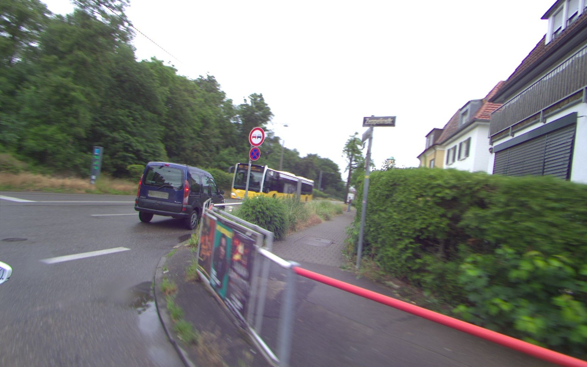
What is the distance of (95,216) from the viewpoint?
891 cm

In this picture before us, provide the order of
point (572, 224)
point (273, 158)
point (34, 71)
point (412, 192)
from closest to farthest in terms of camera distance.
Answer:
point (572, 224) < point (412, 192) < point (34, 71) < point (273, 158)

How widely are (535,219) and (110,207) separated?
12060mm

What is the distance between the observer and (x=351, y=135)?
1370 inches

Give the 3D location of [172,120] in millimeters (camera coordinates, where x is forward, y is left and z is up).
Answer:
(31739, 12874, 7218)

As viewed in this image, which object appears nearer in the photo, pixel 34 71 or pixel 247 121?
pixel 34 71

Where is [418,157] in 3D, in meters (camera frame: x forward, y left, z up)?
(41.46, -16.94, 4.48)

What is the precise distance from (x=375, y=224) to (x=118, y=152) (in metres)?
24.6

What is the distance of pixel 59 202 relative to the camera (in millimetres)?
10360

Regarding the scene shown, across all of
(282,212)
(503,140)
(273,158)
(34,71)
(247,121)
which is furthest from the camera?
(273,158)

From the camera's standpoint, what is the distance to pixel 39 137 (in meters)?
18.5

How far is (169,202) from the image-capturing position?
8.21 metres

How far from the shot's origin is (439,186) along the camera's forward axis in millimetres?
4600

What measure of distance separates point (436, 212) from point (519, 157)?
677 cm

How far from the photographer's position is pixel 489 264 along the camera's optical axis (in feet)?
12.2

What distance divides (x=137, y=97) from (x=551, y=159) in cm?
2823

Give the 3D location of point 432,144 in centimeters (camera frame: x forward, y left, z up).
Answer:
(3276, -1494, 492)

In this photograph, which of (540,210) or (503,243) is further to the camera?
(503,243)

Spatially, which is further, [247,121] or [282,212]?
[247,121]

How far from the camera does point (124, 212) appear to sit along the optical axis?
34.0ft

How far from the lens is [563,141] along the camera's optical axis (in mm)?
7139

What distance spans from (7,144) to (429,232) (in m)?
23.0

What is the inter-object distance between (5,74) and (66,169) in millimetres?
8921
